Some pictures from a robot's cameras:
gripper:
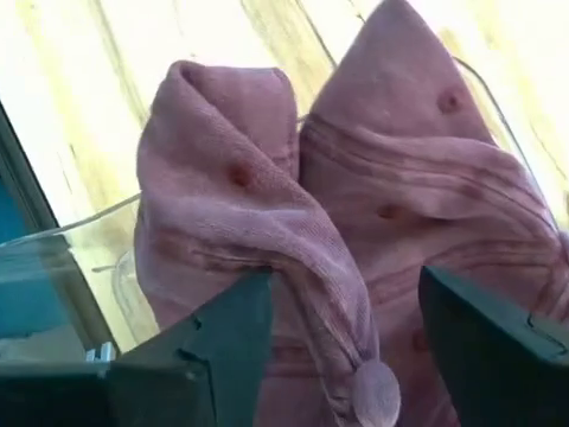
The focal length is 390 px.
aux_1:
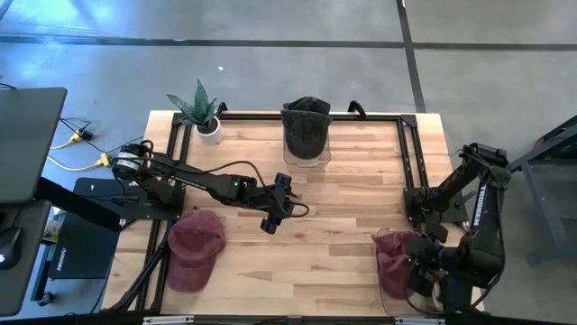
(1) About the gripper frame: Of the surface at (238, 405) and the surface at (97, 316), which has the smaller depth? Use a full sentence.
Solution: Comparing how far the surface at (238, 405) and the surface at (97, 316) are from the camera, the nearer is the surface at (238, 405).
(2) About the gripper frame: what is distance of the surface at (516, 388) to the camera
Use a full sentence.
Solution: The z-distance from the camera to the surface at (516, 388) is 2.4 inches.
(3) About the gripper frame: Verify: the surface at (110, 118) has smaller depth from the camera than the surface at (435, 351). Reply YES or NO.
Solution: NO
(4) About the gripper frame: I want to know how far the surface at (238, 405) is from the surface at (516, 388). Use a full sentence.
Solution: The distance separating the surface at (238, 405) and the surface at (516, 388) is roughly 2.0 inches.
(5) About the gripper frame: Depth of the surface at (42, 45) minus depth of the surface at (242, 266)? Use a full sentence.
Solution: The front-to-back separation from the surface at (242, 266) back to the surface at (42, 45) is 7.4 inches.
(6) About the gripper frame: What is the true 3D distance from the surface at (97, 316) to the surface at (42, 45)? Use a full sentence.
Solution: The segment joining the surface at (97, 316) and the surface at (42, 45) has a length of 7.8 inches.
